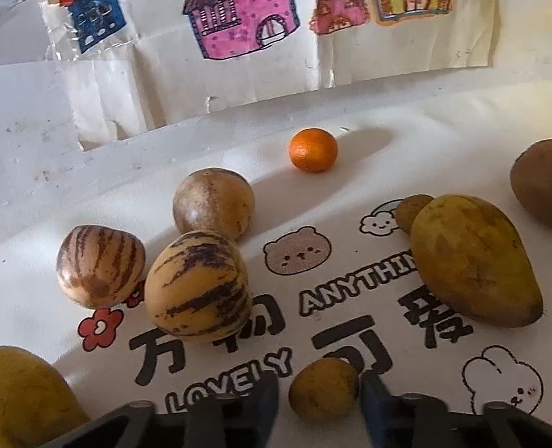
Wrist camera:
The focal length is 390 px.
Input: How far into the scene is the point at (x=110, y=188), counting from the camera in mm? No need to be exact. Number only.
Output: 303
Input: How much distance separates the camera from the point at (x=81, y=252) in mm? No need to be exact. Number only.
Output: 190
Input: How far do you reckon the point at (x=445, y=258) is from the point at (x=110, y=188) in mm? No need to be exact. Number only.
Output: 260
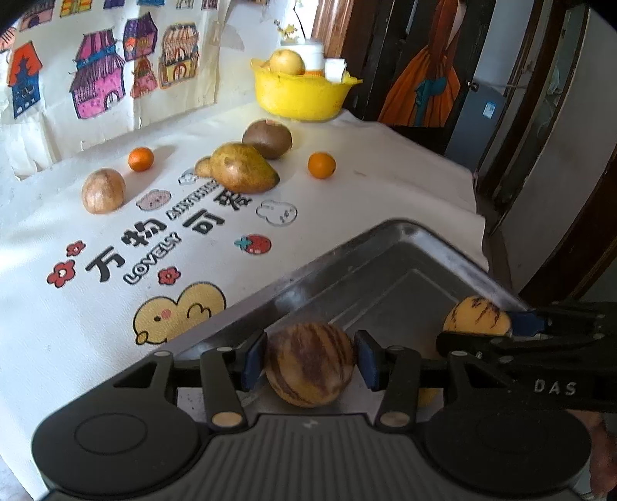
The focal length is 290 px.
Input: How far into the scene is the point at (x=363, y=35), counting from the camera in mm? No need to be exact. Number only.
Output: 547
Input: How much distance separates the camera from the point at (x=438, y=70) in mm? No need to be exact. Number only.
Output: 849
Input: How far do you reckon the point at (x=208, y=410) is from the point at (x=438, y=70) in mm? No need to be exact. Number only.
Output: 1248
